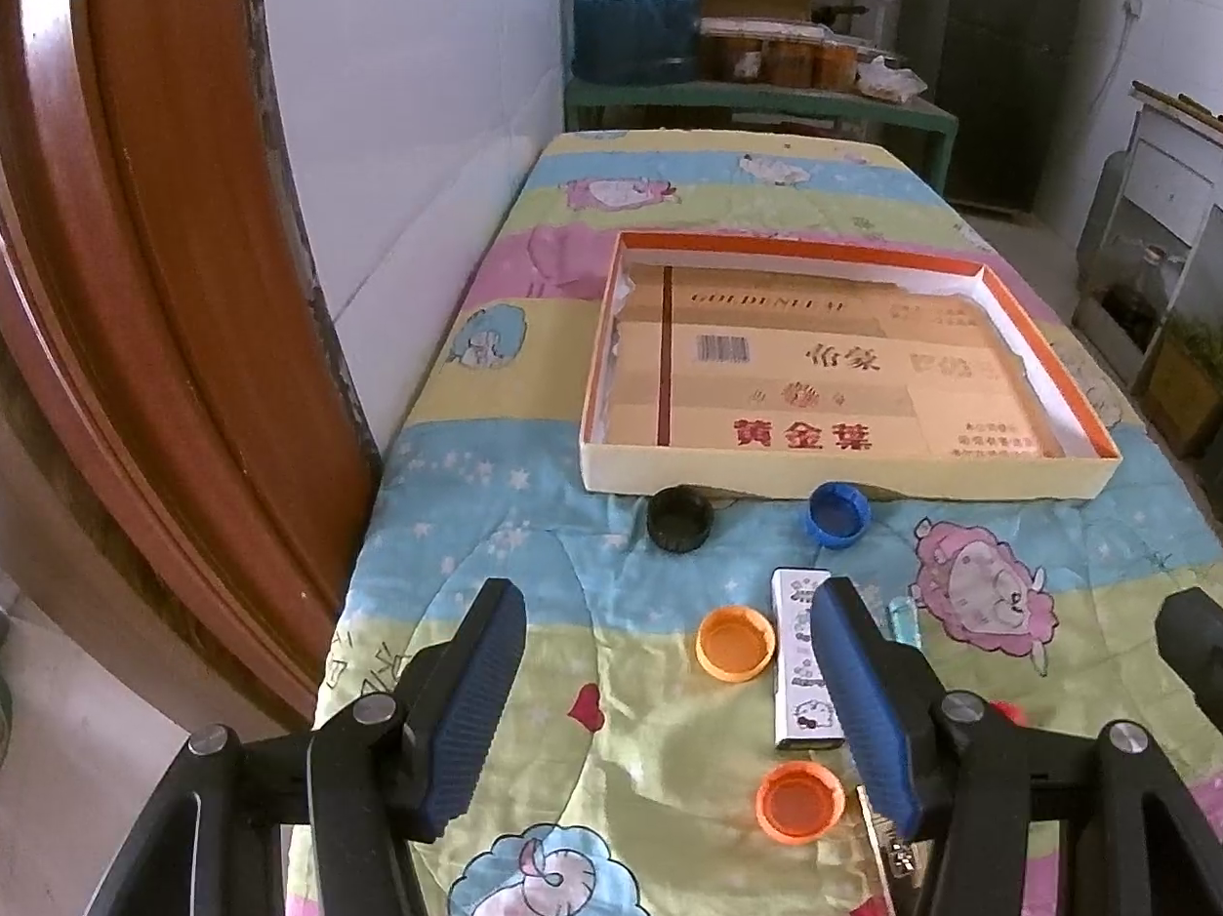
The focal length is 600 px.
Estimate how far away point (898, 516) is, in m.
0.283
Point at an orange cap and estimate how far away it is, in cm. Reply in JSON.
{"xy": [799, 802], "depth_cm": 18.2}
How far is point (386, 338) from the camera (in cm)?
31.9
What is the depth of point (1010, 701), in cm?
20.9
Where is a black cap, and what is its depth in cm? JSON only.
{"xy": [679, 520], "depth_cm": 27.1}
